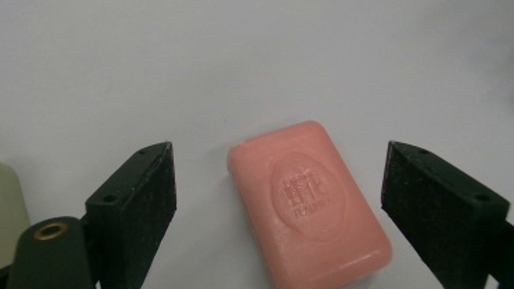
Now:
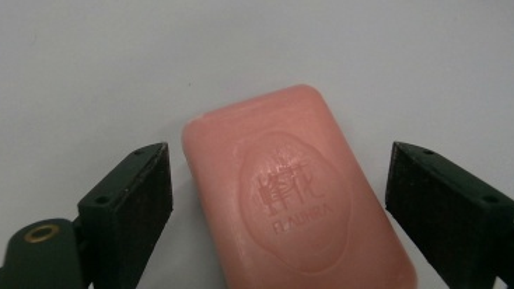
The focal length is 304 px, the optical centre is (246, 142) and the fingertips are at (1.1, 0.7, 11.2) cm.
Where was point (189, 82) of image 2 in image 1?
[224, 119]
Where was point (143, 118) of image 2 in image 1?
[196, 143]
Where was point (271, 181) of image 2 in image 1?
[292, 184]
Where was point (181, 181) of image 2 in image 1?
[224, 189]
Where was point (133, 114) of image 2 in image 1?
[189, 140]
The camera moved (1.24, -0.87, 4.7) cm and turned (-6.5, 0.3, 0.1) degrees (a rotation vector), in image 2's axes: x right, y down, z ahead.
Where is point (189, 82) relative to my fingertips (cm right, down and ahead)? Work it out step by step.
Match in image 1: (224, 119)
Lens distortion: small
With the camera's turn undone = (224, 119) rotated by (6.5, -0.3, -0.1) degrees = (222, 84)
Shift in x = 222 - 189 = 33 px
Pixels from centre = 222 - 246 = -24 px
Depth = (focal length · move right - pixels from centre · move ahead) / shift = (304 · 1.24 - (-24) · 4.7) / 33 = (376.96 - (-112.8)) / 33 = 489.76 / 33 = 14.8 cm
Right of the camera = (x - centre x) · depth / focal length = (189 - 246) · 14.8 / 304 = -2.8 cm
Down from the camera = (y - centre y) · depth / focal length = (82 - 142) · 14.8 / 304 = -2.9 cm
From the fingertips = (right, down, depth) - fingertips = (-2.8, -2.9, 14.8) - (1.1, 0.7, 11.2) = (-3.9, -3.6, 3.6) cm
If I closed now, would that point be between the fingertips? no
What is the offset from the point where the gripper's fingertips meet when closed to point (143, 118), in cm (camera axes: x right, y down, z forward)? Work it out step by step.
Match in image 1: (196, 143)
Lens distortion: small
With the camera's turn undone = (196, 143) rotated by (6.5, -0.3, -0.1) degrees = (194, 108)
Shift in x = 194 - 143 = 51 px
Pixels from centre = 194 - 246 = -52 px
Depth = (focal length · move right - pixels from centre · move ahead) / shift = (304 · 1.24 - (-52) · 4.7) / 51 = (376.96 - (-244.4)) / 51 = 621.36 / 51 = 12.2 cm
Right of the camera = (x - centre x) · depth / focal length = (143 - 246) · 12.2 / 304 = -4.1 cm
Down from the camera = (y - centre y) · depth / focal length = (118 - 142) · 12.2 / 304 = -1.0 cm
From the fingertips = (right, down, depth) - fingertips = (-4.1, -1.0, 12.2) - (1.1, 0.7, 11.2) = (-5.2, -1.7, 1.0) cm
If I closed now, would that point be between the fingertips? no
